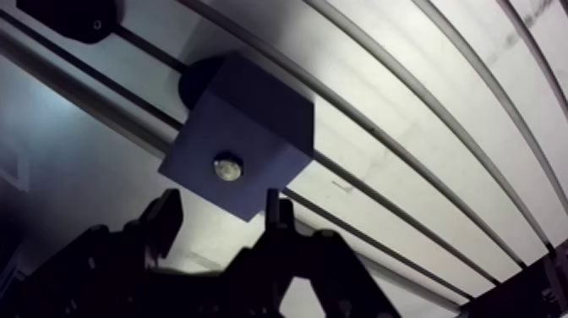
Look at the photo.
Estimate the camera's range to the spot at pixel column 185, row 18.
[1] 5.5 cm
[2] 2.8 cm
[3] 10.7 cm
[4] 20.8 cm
[4]

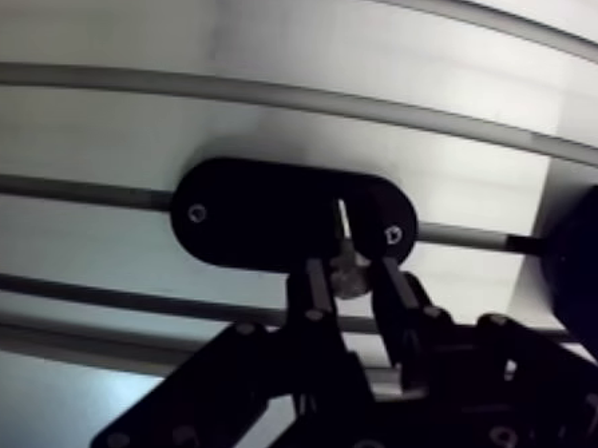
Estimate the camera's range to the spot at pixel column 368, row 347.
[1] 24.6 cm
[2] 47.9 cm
[1]

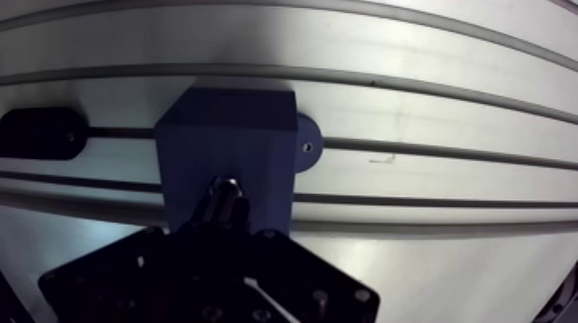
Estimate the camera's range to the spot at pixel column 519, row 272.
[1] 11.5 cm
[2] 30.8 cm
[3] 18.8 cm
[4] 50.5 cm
[2]

